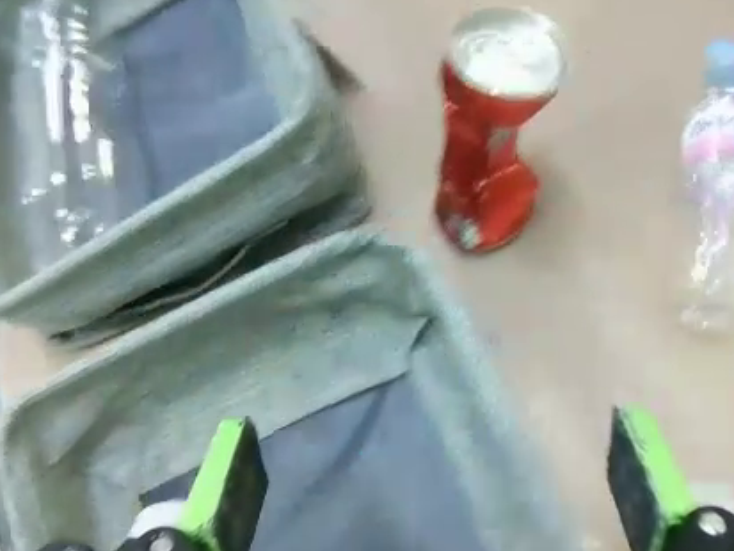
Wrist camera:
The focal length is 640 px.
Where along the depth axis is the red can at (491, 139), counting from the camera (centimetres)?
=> About 26.2cm from the camera.
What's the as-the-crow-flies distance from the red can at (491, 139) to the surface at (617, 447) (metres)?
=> I'd say 0.164m.
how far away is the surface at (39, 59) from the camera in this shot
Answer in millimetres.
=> Estimated at 423mm.
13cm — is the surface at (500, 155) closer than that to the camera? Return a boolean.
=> false
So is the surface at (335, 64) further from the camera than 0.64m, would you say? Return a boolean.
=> false
